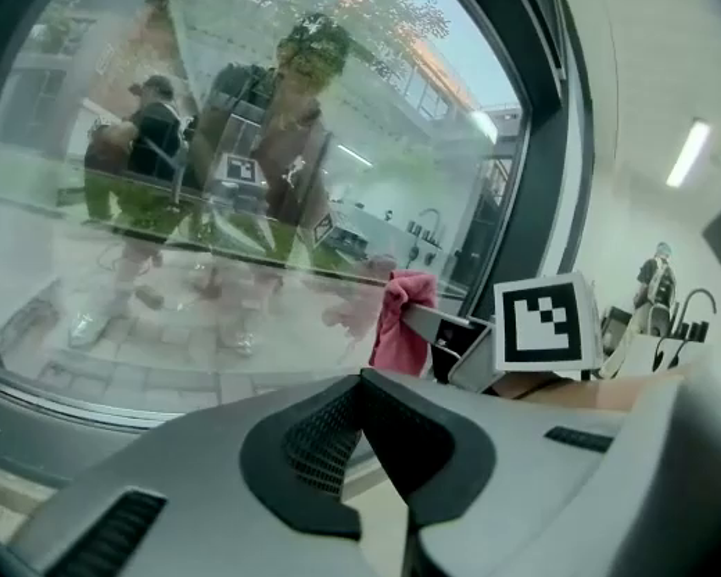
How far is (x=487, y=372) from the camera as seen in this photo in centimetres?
13.1

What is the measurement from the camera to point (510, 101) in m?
0.316

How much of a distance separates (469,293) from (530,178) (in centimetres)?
31.2

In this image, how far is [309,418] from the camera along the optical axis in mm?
68

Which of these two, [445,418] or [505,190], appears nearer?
[445,418]

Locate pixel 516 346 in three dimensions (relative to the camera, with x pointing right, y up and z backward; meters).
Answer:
(0.102, -0.039, -0.118)

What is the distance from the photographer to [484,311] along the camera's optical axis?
43.9 cm

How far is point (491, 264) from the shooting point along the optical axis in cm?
43.1

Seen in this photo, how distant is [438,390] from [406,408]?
0.019 m

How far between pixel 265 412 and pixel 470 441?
0.068m

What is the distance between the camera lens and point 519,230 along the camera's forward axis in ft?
1.283

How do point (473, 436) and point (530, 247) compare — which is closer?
point (473, 436)

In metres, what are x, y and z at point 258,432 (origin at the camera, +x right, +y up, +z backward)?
(-0.031, -0.046, -0.055)

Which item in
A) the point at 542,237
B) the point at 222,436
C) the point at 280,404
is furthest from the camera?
the point at 542,237

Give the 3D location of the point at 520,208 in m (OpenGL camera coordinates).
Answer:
(0.366, 0.175, -0.387)

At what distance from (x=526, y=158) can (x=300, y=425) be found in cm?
62.5

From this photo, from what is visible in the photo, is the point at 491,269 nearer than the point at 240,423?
No

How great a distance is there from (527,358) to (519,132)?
57.3 centimetres

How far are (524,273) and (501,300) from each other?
357 mm

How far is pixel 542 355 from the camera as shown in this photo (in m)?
0.105

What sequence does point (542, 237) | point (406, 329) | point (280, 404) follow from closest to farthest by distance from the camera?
point (280, 404)
point (406, 329)
point (542, 237)

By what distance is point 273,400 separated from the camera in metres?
0.076

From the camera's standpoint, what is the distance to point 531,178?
14.32 inches
